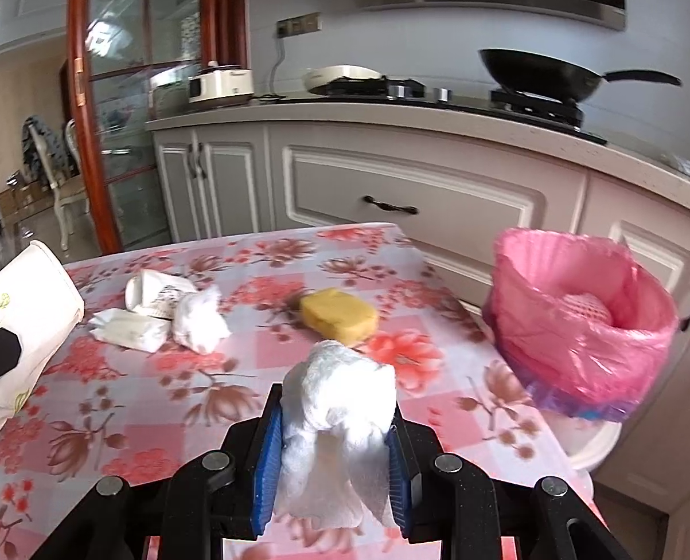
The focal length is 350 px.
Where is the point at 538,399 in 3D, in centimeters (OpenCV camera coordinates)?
(19.0, 11.2, 29.3)

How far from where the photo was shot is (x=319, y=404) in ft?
0.291

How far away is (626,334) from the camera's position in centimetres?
22.7

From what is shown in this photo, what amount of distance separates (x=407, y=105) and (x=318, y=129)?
9.13 inches

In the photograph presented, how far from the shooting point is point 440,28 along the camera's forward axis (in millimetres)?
938

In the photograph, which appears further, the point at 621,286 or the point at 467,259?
the point at 467,259

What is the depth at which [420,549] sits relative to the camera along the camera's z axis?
16.4 centimetres

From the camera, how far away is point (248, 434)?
3.45 inches

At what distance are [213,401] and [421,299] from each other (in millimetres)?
250

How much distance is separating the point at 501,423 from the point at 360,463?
20.9 centimetres

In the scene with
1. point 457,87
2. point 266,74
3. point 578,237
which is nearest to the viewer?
point 578,237

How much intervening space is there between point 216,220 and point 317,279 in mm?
884

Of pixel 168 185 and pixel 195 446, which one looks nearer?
pixel 195 446

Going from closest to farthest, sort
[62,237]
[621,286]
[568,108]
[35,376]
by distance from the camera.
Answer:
[35,376], [621,286], [568,108], [62,237]

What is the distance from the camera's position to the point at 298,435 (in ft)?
0.300

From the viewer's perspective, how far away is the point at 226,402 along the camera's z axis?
0.265 m

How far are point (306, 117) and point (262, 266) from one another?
0.426 meters

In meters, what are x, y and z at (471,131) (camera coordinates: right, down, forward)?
(0.207, -0.245, 0.518)

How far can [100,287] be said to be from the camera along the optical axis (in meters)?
0.424

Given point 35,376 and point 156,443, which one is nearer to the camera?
point 35,376

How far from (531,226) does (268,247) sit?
437 millimetres

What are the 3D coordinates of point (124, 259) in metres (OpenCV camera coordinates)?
(-0.359, -0.040, 0.499)

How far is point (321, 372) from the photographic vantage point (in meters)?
0.094
